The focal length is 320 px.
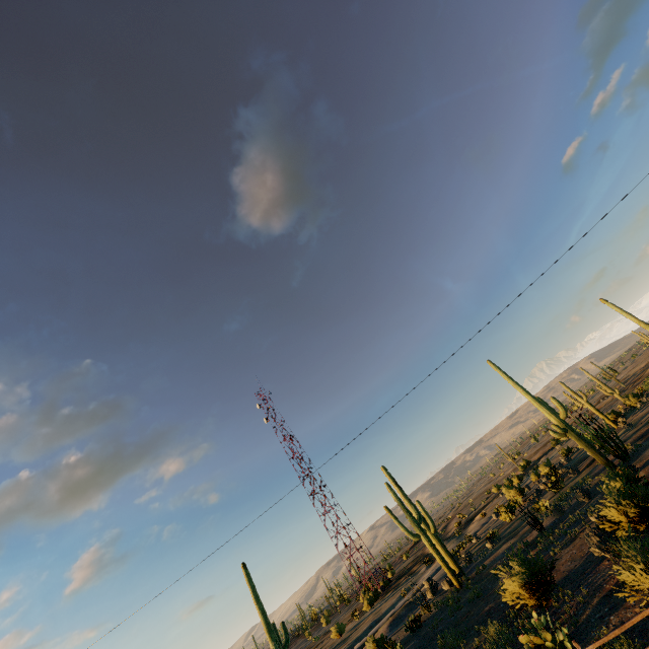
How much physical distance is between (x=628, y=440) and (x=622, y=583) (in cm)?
2377

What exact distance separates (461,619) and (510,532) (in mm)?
13577

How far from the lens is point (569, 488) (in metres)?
25.5

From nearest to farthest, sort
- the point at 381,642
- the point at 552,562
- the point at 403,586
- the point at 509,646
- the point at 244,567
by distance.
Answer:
the point at 509,646
the point at 552,562
the point at 381,642
the point at 244,567
the point at 403,586

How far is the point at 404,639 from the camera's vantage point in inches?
859

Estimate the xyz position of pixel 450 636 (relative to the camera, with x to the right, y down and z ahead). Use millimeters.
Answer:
(6137, 15157, 15773)

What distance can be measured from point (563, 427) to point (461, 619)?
1420cm

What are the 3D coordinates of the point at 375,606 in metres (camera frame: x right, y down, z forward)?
(8.59, 47.38, 54.44)

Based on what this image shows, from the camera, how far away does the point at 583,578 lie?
40.5ft

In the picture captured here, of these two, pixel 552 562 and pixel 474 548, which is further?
pixel 474 548

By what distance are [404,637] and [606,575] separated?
57.1ft

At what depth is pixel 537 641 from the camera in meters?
9.49

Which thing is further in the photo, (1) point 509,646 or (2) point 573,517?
(2) point 573,517

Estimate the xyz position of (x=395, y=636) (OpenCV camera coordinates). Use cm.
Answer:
(527, 2300, 2394)

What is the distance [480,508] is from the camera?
250 feet

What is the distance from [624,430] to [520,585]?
31517 mm

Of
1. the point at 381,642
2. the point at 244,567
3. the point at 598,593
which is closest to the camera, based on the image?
the point at 598,593

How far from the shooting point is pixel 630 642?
732cm

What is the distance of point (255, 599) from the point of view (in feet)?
73.0

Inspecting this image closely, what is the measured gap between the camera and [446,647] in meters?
15.1

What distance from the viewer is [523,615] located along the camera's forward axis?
13227mm

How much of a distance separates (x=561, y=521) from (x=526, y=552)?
326 cm

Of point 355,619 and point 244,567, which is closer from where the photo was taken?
point 244,567
